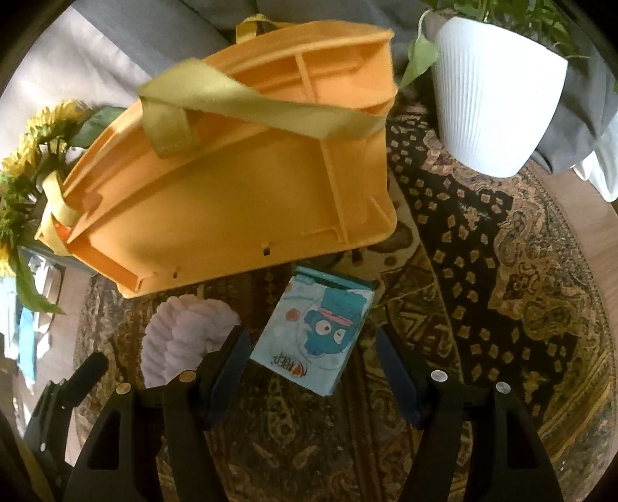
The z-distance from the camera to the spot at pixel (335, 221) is 165 millimeters.
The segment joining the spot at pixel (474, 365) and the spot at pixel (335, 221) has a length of 140 millimeters.
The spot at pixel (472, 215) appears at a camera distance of 167 millimeters.
